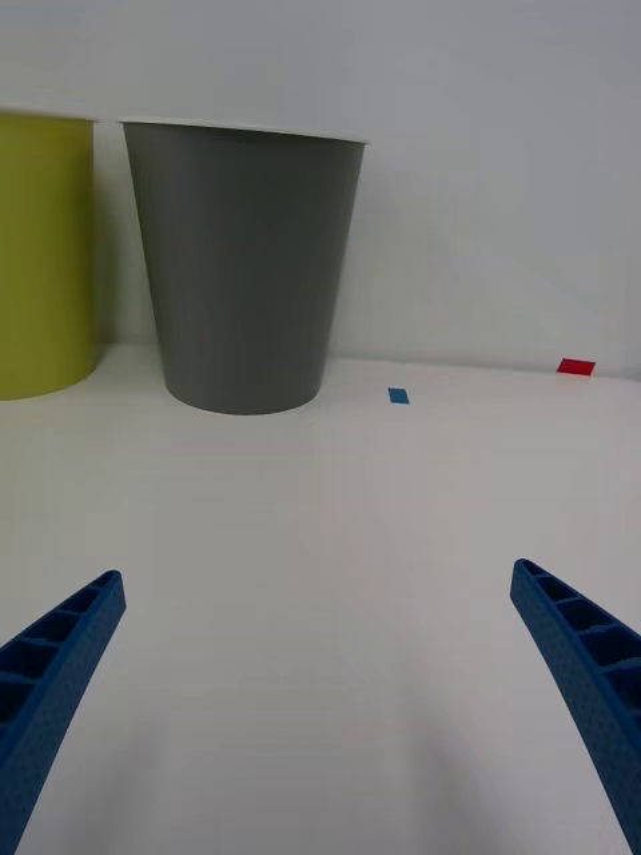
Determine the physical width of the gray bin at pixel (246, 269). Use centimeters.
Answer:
16.9 cm
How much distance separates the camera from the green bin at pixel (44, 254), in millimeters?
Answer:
426 mm
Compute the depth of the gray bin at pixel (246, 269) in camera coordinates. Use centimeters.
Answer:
40.4 cm
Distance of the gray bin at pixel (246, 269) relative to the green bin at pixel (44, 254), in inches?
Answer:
6.7 in
